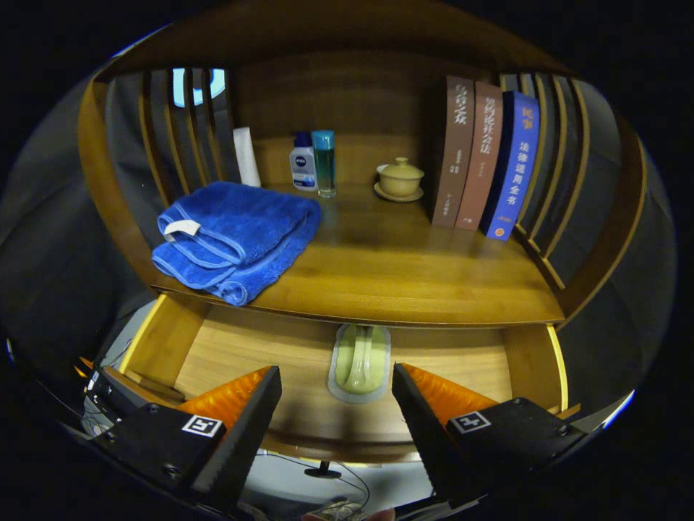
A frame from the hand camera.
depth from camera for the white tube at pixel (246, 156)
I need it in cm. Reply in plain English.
Estimated at 38.3 centimeters.
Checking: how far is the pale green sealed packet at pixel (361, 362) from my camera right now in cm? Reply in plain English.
25.8 centimeters or so.
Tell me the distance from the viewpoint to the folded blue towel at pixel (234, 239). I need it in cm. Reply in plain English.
It's 22.7 centimeters away.
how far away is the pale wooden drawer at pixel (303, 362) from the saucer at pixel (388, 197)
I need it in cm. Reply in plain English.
roughly 32.9 centimeters
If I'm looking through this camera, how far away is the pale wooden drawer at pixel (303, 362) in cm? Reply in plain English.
28.7 centimeters.
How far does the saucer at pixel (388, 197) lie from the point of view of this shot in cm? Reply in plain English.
The camera is 39.6 centimeters from the saucer at pixel (388, 197).
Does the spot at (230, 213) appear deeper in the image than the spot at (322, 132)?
No.
